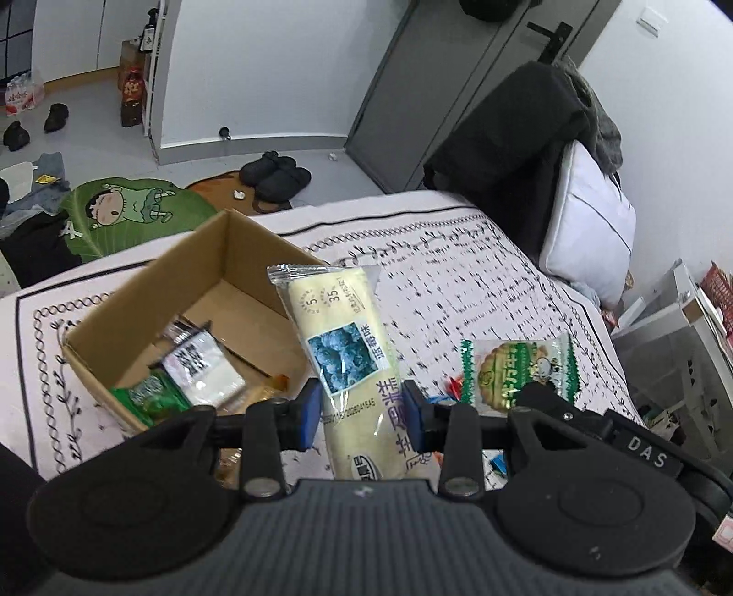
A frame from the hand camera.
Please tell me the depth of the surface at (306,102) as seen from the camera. ~1247mm
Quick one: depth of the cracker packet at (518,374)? ~194mm
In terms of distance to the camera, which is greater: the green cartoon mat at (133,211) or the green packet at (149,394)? The green cartoon mat
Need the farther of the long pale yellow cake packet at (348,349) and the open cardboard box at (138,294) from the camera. The open cardboard box
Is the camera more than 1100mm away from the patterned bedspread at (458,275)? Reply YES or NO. NO
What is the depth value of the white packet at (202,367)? ~254mm
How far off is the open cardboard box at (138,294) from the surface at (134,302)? ~8mm
